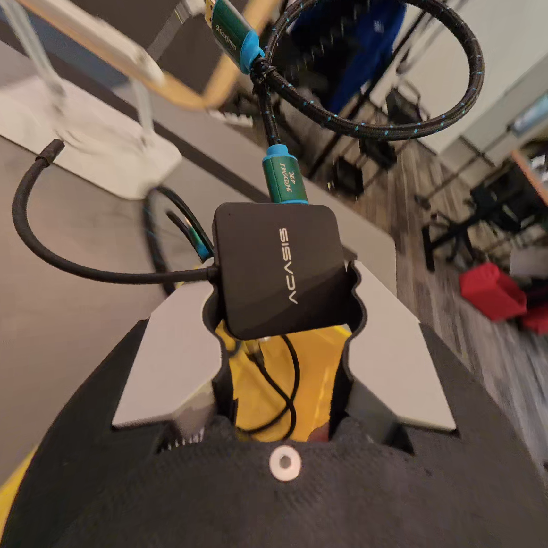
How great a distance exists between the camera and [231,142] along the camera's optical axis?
0.589 meters

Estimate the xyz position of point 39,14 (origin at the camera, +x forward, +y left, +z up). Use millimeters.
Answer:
(282, 234, 259)

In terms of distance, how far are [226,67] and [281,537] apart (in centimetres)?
38.7

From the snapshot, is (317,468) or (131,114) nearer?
(317,468)

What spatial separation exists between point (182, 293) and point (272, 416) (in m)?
0.273

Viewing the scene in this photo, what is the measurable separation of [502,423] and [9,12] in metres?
0.544

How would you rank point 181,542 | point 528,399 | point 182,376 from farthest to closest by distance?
point 528,399 → point 182,376 → point 181,542

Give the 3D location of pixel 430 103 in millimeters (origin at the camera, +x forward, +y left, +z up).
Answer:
(3691, -2211, 2390)

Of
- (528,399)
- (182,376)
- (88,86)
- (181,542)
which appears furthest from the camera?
(528,399)

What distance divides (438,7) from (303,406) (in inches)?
14.29

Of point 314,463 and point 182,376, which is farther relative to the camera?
point 182,376

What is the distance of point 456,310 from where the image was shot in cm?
201.5

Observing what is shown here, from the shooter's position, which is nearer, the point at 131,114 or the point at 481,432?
the point at 481,432

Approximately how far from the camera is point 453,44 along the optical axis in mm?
3211

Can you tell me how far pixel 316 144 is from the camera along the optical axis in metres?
2.415

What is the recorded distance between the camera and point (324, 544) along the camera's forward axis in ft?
0.124

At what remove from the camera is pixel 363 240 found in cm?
62.7

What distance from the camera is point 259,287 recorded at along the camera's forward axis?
0.363ft

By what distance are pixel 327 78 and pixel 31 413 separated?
6.617 ft

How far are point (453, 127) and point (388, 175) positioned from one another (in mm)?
1967

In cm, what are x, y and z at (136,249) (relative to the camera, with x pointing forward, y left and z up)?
(35.8, 18.5, 3.1)

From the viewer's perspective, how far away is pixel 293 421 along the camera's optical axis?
0.297m

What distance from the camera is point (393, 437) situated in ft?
0.198
